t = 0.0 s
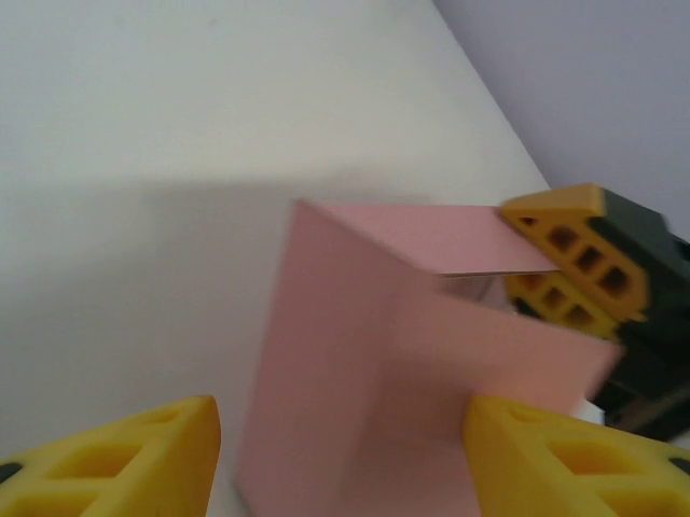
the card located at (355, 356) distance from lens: 9.0 cm.
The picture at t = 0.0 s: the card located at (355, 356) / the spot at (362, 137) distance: 24.6 cm.
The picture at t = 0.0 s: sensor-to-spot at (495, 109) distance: 62.1 cm.
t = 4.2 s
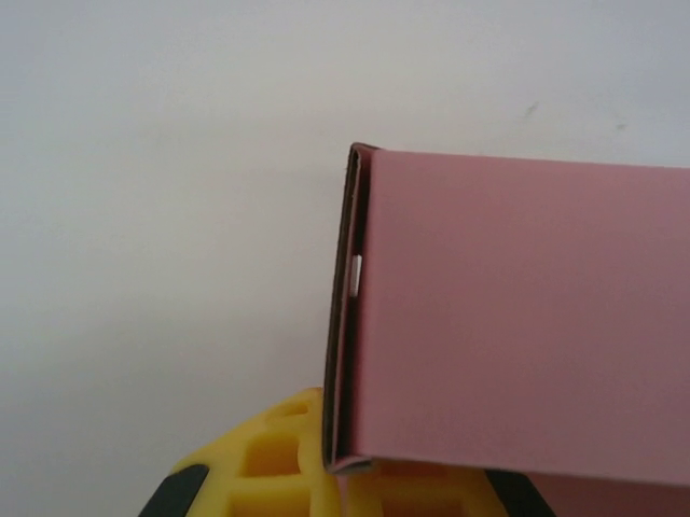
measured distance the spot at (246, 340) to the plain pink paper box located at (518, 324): 11.1 cm.
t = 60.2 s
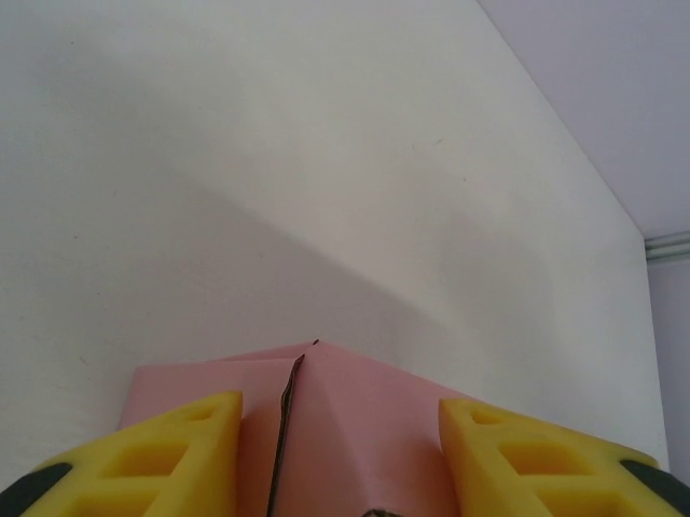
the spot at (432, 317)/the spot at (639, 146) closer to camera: The spot at (432, 317).
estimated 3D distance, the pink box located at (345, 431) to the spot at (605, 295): 56.2 cm.
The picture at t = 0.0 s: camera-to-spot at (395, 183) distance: 31.2 cm.
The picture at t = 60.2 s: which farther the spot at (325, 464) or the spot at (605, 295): The spot at (605, 295).
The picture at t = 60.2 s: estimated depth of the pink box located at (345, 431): 8.9 cm.
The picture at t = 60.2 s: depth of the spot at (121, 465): 6.9 cm.
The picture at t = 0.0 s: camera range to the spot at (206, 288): 16.7 cm.
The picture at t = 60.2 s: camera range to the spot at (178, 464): 6.3 cm.
